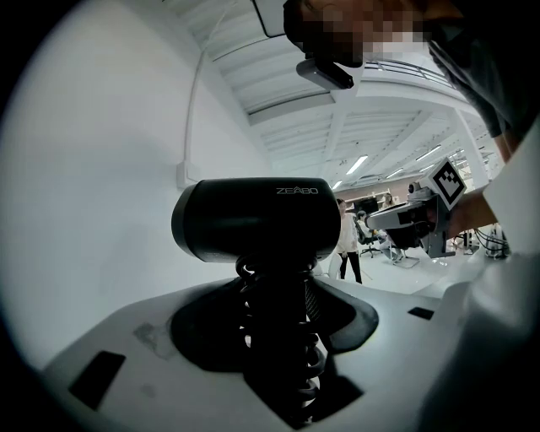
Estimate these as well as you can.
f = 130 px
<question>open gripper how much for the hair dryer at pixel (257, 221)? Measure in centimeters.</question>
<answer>6 cm</answer>
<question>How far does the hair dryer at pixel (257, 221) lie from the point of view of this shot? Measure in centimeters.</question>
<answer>10 cm</answer>
